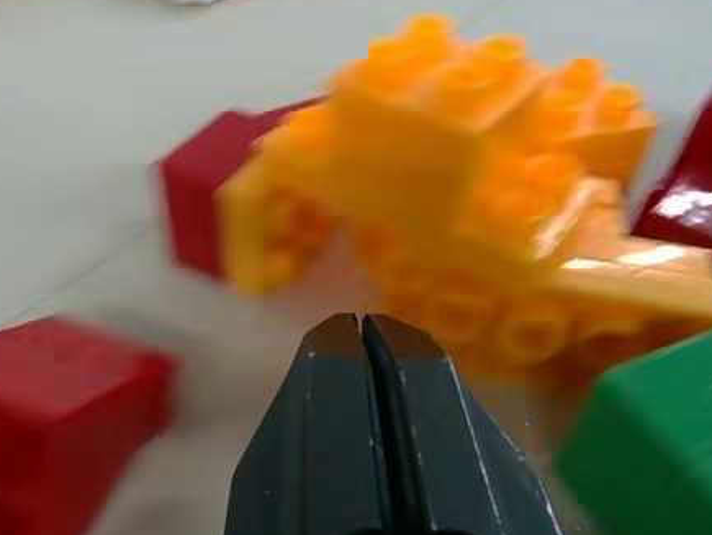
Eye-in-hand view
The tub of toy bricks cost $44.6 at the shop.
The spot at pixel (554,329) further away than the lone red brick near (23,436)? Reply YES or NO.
YES
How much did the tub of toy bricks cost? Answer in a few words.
$44.6
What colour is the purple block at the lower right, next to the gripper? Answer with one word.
Green
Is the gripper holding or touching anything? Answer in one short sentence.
No, its jaws look closed with nothing held between them.
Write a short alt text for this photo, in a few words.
Dark gripper near colourful toy bricks
